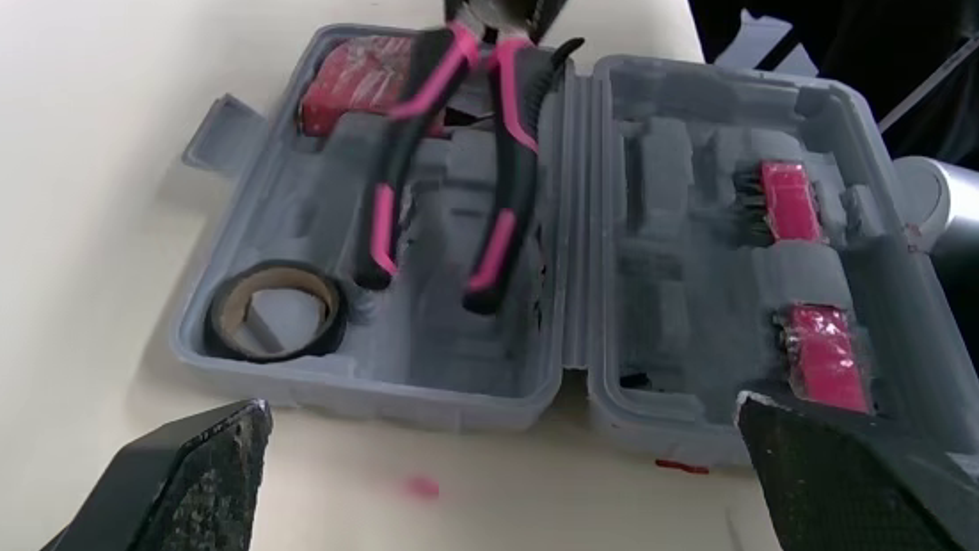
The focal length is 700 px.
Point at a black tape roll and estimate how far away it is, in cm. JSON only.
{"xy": [279, 274], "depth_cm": 21.8}
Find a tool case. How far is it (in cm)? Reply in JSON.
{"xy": [642, 288], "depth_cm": 23.1}
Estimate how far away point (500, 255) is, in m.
0.21
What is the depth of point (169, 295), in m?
0.23
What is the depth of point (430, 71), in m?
0.23
